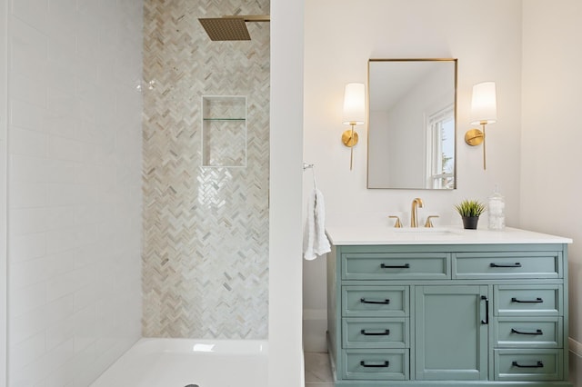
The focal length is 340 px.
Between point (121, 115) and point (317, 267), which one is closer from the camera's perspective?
point (121, 115)

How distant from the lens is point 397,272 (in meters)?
1.93

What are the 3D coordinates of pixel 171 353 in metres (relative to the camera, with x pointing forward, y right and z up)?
(2.31, -0.80, -1.08)

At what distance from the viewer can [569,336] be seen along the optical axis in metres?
2.21

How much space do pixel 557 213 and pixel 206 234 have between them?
2318mm

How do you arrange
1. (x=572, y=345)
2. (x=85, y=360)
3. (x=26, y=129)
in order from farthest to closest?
(x=572, y=345), (x=85, y=360), (x=26, y=129)

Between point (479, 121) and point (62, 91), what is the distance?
257 centimetres

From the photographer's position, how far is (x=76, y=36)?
5.66 ft

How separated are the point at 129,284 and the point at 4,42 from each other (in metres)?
1.48

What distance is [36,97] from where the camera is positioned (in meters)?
1.47

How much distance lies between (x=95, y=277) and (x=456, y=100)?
2.64 meters

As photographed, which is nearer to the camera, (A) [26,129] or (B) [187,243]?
(A) [26,129]

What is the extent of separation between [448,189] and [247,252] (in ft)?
5.06

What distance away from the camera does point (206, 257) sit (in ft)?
7.79

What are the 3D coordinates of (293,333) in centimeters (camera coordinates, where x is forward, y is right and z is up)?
(148, 1, -61)

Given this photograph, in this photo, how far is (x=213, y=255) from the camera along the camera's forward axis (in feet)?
7.79

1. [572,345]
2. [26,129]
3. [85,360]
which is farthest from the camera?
[572,345]

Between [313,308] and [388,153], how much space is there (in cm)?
128

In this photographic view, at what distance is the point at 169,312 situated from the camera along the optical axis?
7.82 feet

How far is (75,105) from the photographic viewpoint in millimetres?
1711

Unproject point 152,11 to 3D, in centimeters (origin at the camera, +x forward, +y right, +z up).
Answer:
(234, -94, 124)

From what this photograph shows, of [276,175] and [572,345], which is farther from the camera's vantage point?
[572,345]

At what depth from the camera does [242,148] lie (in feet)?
7.77
